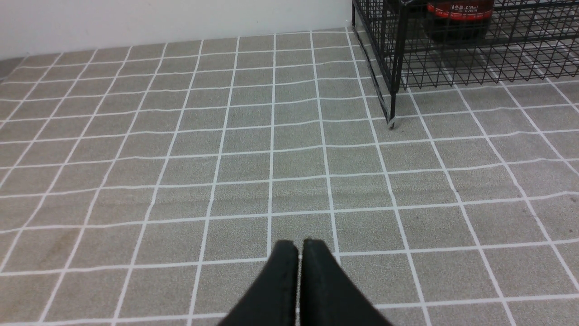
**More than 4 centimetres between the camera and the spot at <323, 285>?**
yes

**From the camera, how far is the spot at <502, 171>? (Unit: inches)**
13.7 inches, roughly.

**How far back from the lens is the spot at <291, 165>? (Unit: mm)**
About 376 millimetres.

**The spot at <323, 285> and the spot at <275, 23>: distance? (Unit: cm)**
53.8 centimetres

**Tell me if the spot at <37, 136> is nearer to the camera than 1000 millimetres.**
yes

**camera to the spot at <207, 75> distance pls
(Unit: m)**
About 0.514 metres.

